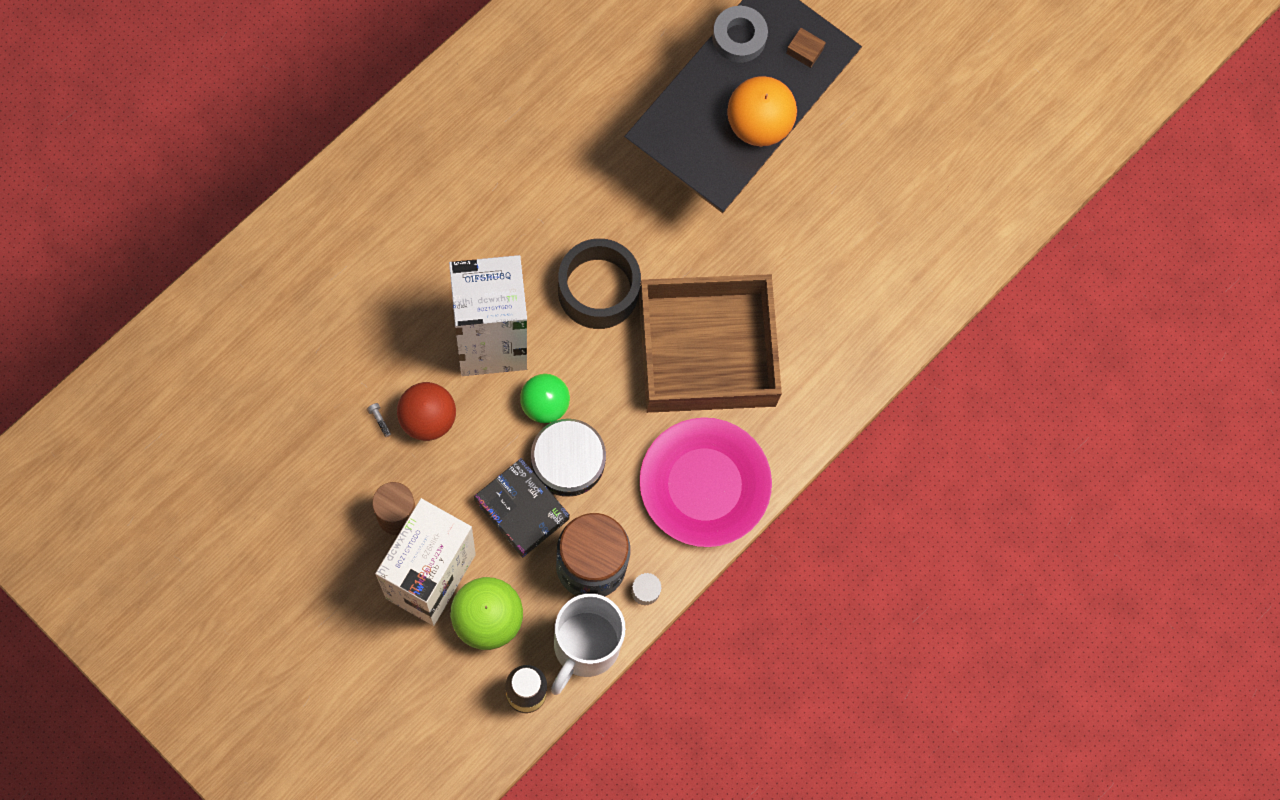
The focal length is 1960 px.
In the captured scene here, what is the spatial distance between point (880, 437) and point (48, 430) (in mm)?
1452

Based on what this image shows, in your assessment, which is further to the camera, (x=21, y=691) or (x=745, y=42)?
(x=21, y=691)

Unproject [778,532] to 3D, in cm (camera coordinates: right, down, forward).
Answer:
(22.3, 21.3, 316.1)

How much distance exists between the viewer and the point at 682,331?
2294 mm

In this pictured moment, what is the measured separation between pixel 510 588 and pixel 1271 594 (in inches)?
61.28

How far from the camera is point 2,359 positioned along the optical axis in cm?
316.6

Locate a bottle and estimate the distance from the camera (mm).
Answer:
(526, 689), 2082 mm

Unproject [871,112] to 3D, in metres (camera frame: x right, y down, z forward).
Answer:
(0.281, -0.349, 2.383)

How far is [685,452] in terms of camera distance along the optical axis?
2.254 metres

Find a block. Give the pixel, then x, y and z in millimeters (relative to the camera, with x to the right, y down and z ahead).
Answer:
[805,47], at (188, -400, 2229)

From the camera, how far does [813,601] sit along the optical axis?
123.42 inches

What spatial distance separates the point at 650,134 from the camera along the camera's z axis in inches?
86.96

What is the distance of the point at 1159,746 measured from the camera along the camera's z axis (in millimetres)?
3105

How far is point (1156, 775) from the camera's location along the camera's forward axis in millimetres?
3092

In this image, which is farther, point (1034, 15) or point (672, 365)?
point (1034, 15)

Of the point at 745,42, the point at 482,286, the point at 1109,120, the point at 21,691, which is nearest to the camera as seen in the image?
the point at 482,286

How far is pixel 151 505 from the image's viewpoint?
2.209m

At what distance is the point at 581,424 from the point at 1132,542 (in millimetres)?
1313

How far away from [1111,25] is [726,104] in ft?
1.786
